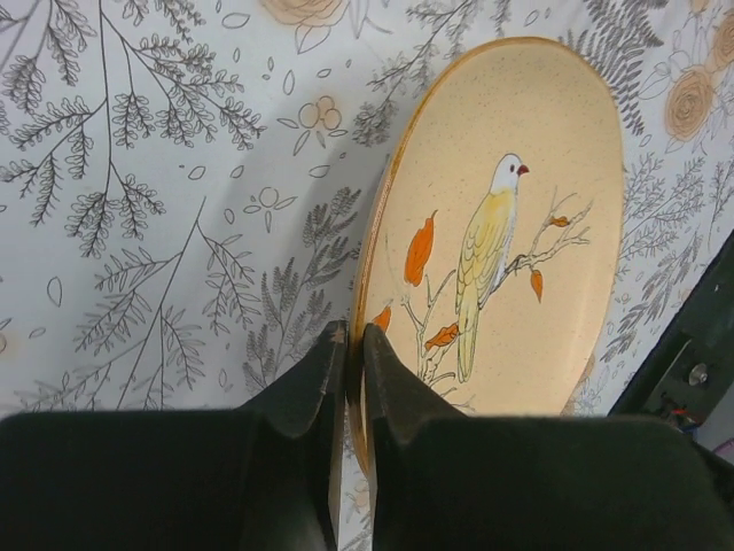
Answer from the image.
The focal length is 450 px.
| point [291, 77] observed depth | 7 inches |
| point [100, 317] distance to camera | 7 inches |
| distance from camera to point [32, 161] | 6 inches |
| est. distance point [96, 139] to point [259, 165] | 2 inches |
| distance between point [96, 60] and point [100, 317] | 4 inches |
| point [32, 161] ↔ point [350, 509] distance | 9 inches |
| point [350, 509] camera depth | 10 inches |
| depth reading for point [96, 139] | 6 inches |
